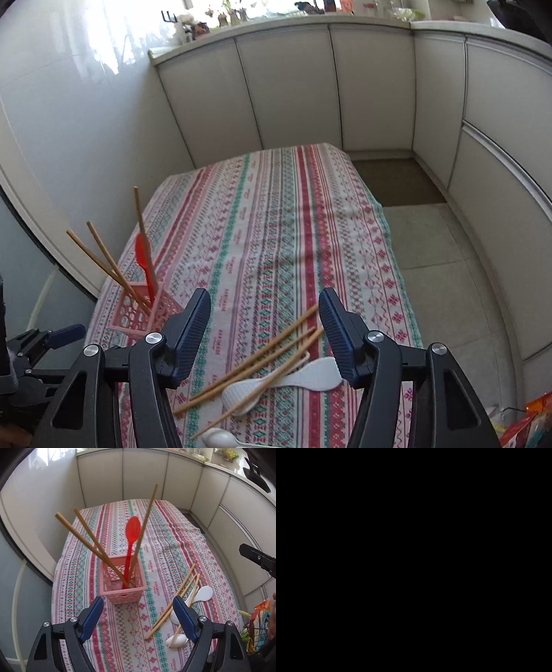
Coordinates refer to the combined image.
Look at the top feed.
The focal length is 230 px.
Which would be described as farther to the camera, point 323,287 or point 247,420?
point 323,287

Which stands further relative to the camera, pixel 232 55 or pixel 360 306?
pixel 232 55

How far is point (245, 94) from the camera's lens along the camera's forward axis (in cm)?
91.7

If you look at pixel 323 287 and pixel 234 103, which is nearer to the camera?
pixel 323 287

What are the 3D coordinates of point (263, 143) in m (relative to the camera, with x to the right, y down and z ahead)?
(-0.061, -0.404, 1.096)

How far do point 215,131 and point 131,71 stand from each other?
0.529 metres

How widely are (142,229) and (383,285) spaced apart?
0.335m

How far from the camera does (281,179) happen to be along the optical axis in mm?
565

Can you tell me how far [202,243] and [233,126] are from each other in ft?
2.560

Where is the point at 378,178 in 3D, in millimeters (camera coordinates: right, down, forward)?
(507, -230, 1032)

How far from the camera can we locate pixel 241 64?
2.671 ft

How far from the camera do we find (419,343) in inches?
9.27

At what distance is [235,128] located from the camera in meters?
1.041

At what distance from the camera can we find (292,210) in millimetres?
475

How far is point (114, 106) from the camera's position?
0.586m

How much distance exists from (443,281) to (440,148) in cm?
55.7

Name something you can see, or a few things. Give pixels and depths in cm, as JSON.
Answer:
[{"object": "basket", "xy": [142, 314], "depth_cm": 28.9}]

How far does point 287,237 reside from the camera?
16.66 inches
